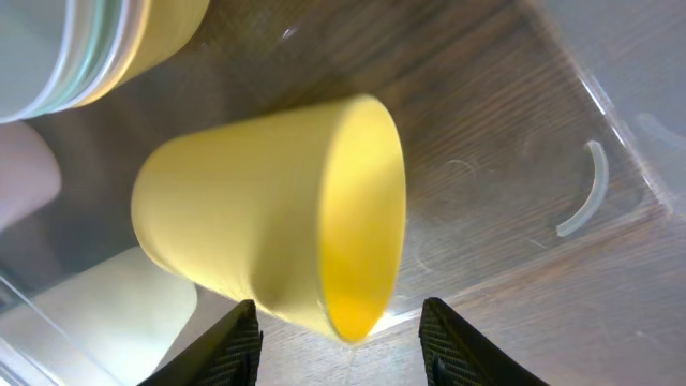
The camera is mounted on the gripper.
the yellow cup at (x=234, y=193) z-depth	4 inches
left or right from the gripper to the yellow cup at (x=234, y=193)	Left
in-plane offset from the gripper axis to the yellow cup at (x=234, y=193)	Left by 1 inch, then up by 1 inch
